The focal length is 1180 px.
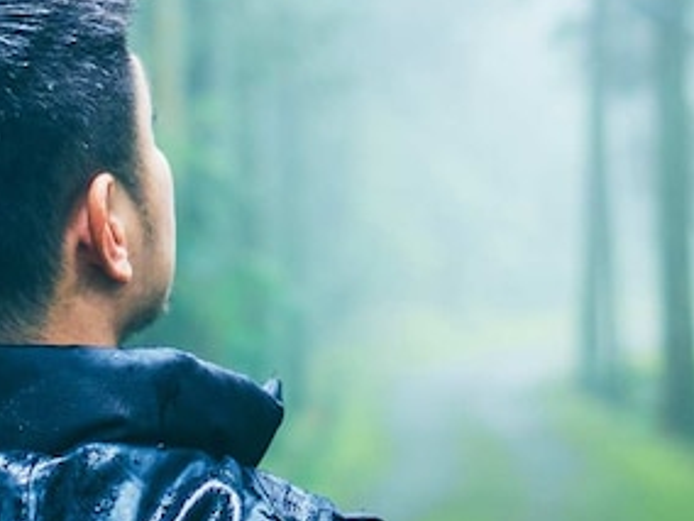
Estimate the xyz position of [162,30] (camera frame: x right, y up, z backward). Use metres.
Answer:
(-2.67, 3.30, -16.58)

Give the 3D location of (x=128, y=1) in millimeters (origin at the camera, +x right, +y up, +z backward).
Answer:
(-289, 341, -1514)

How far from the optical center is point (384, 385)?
103 ft

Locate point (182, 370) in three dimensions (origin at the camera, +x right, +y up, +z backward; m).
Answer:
(-0.20, -0.13, -1.39)

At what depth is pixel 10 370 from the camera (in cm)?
133

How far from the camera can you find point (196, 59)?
18.8 meters

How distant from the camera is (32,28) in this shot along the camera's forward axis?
1381mm

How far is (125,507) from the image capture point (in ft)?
4.16

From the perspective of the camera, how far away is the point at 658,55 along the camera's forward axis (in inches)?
855

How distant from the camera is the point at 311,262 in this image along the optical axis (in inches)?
1363

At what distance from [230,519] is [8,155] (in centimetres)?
50

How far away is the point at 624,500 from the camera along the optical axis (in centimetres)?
1622

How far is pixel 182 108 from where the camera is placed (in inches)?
683

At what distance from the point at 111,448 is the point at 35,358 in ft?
0.45

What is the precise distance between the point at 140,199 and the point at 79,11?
0.83 ft
